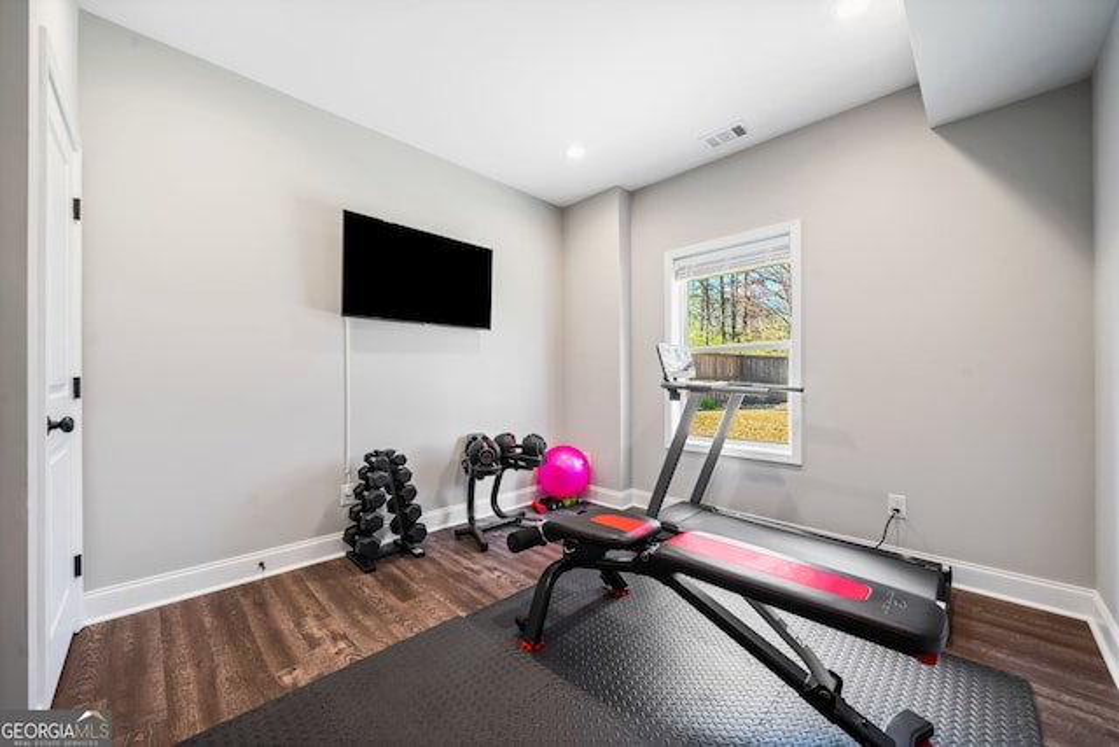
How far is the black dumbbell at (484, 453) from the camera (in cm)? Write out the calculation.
Edges: (482, 434), (482, 471)
Real size ≈ 26.3 cm
Size in pixels = 471 - 434 = 37 px
Focal length ≈ 440 px
Distance from the camera = focal length * real size / size in pixels = 440 * 26.3 / 37 = 312.8 cm
